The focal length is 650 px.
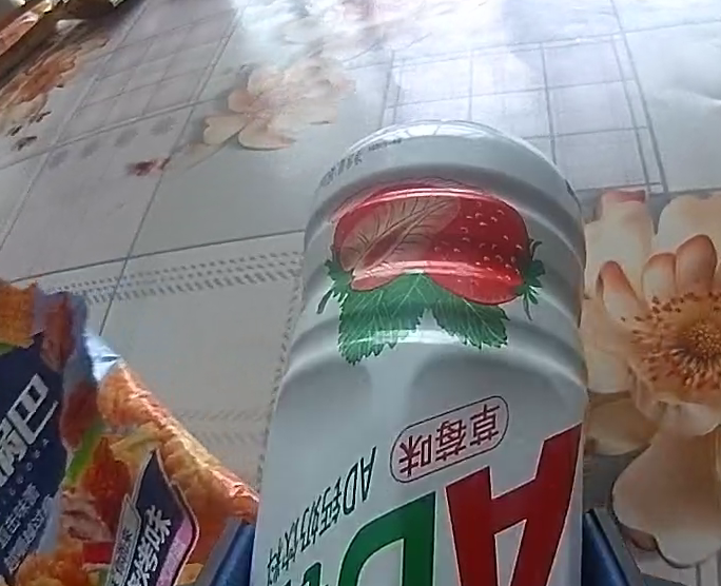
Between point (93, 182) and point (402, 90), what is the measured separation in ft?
0.480

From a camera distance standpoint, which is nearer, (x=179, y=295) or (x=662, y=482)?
(x=662, y=482)

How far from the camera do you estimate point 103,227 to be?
0.844ft

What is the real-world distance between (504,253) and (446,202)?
14 mm

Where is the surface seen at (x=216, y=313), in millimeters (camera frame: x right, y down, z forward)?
(-46, 6, 205)

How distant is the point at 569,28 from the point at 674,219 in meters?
0.112

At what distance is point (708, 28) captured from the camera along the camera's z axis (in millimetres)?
221

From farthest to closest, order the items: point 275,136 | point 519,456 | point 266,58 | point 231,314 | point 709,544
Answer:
1. point 266,58
2. point 275,136
3. point 231,314
4. point 709,544
5. point 519,456

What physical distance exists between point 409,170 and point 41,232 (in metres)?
0.224

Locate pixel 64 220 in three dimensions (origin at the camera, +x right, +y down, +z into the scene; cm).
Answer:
(-13.4, -3.5, 27.2)

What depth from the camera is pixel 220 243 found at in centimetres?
22.5

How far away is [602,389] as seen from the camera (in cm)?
15.0

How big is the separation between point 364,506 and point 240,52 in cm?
27.9

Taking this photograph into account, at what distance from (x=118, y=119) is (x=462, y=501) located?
29.3 cm

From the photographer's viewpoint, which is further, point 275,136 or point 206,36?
point 206,36

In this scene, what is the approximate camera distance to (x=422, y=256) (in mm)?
103

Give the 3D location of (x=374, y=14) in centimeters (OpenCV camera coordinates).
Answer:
(0.4, -13.4, 29.1)

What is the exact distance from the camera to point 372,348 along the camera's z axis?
94 millimetres

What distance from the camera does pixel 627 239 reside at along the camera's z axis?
17.3 centimetres

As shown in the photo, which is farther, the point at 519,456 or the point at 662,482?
the point at 662,482

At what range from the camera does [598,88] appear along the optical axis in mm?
215

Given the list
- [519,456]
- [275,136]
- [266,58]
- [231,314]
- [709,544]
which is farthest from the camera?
[266,58]

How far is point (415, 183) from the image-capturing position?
0.366ft
